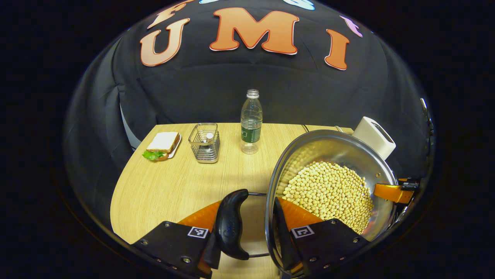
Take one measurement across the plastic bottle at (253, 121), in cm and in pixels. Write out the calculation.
Actual size: about 5.7 cm
Edge pixels: (240, 121), (262, 121)
Size in the image = 262 - 240 = 22 px
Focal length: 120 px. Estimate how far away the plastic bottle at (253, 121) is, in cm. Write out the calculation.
Distance from the camera = focal length * actual size / size in the image = 120 * 5.7 / 22 = 31.1 cm
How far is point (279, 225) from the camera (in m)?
0.074
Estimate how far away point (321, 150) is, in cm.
18.1
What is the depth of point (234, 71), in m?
0.418
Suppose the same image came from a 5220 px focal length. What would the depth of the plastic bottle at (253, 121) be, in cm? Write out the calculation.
Distance from the camera = focal length * actual size / size in the image = 5220 * 5.7 / 22 = 1352.5 cm
